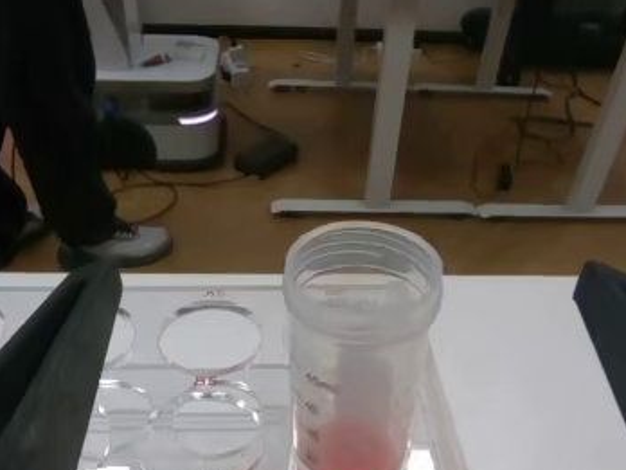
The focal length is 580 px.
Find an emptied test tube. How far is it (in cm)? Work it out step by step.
Location: (362, 267)
Endpoints: (292, 394), (416, 394)
Size in the image = 416 - 292 = 124 px
Actual size ≈ 2.5 cm
Distance = focal length · actual size / size in the image = 580 · 2.5 / 124 = 11.7 cm
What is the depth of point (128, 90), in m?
1.66
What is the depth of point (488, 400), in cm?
23.8
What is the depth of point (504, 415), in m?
0.23
